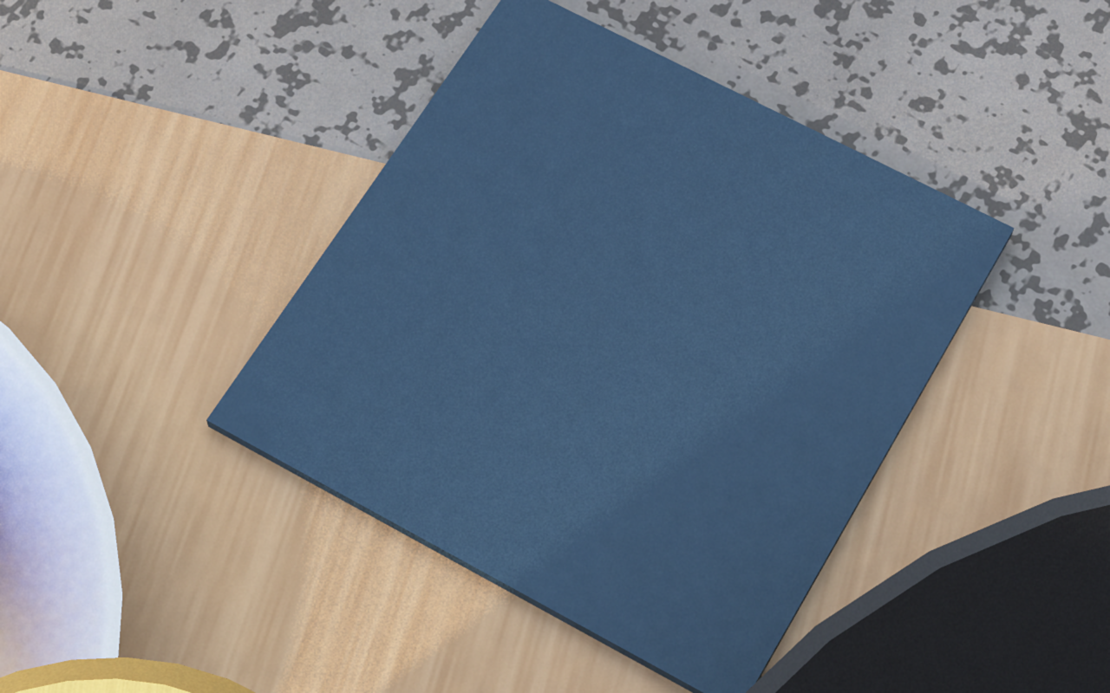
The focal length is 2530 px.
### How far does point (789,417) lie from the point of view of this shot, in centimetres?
43.0 centimetres

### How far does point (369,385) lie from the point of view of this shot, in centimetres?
43.3 centimetres

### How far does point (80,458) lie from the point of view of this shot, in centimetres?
40.7 centimetres

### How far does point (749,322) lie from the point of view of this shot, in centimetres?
43.8 centimetres

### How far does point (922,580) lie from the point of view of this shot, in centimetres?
37.3 centimetres

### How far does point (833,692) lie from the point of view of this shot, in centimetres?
37.4 centimetres

